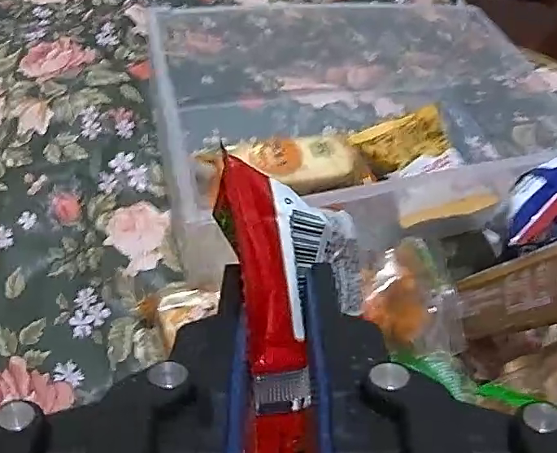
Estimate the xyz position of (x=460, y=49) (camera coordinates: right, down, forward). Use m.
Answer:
(0.148, -0.139, 0.366)

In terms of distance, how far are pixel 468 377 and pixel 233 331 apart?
0.191 meters

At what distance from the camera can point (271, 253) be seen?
0.117 m

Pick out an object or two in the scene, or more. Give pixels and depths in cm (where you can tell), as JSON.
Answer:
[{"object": "clear plastic bin", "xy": [191, 147]}, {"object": "red foil snack packet", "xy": [268, 302], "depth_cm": 11.0}, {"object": "orange-printed biscuit pack", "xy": [305, 159], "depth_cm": 29.1}]

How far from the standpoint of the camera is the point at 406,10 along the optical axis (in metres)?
0.330

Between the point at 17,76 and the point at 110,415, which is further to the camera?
the point at 17,76

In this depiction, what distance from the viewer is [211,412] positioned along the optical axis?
0.077 m

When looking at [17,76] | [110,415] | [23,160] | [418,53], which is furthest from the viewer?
[418,53]

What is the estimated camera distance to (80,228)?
0.901ft

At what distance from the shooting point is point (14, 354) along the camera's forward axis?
21.9 cm

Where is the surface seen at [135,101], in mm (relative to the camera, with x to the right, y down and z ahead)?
(-101, -86, 334)

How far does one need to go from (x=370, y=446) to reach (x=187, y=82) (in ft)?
0.986

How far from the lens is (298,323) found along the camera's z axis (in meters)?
0.109

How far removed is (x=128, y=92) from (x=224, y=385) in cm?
29.8

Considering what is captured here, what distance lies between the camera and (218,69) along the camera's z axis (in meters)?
0.327

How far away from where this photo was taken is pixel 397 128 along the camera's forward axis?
0.316m

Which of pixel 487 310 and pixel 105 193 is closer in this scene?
pixel 487 310

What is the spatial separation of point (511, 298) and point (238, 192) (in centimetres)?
15.2
